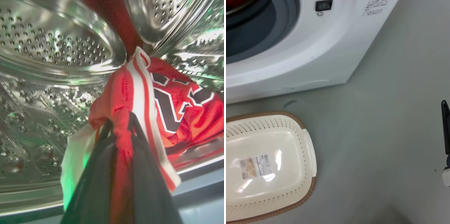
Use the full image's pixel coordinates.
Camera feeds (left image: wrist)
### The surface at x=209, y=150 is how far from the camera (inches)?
6.6 inches

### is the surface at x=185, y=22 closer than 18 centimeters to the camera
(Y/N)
N

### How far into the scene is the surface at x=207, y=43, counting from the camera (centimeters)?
30.4 centimeters

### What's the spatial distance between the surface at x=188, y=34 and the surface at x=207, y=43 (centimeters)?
5.6 centimeters

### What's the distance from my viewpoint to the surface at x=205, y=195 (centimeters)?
14.7 centimeters

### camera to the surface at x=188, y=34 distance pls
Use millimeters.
340 millimeters

